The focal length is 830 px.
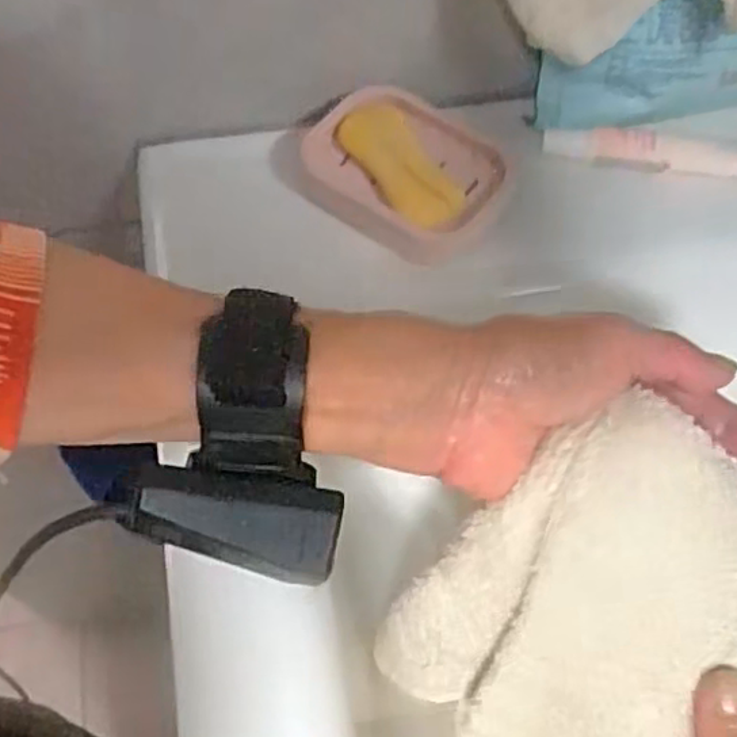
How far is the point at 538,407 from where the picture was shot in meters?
0.295

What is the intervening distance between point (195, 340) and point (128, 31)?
0.818ft

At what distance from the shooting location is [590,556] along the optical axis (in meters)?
0.289

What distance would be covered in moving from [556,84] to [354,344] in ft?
0.885

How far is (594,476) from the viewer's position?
11.33 inches

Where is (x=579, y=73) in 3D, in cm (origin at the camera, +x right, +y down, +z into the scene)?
(12.0, -16.7, 47.4)

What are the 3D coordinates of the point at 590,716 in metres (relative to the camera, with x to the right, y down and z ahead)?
(0.082, 0.129, 0.303)

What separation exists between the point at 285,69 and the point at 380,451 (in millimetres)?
274

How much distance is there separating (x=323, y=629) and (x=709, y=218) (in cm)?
31.2

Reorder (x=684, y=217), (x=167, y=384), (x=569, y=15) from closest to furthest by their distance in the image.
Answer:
1. (x=167, y=384)
2. (x=569, y=15)
3. (x=684, y=217)

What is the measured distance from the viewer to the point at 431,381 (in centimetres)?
29.1

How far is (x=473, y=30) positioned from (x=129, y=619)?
3.349 feet

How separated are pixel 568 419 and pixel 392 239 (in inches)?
7.29

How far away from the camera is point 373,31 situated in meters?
0.465

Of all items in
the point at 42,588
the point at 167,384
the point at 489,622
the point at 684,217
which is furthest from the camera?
the point at 42,588

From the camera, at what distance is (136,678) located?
119.2 centimetres

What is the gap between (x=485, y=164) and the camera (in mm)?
463

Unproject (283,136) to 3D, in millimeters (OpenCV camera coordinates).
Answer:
(-50, -137, 500)

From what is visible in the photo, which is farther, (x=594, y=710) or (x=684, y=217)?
(x=684, y=217)

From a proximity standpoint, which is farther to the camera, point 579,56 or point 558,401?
point 579,56

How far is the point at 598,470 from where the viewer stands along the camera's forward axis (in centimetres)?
28.8

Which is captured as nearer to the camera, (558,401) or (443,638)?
(558,401)

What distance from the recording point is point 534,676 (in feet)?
1.004
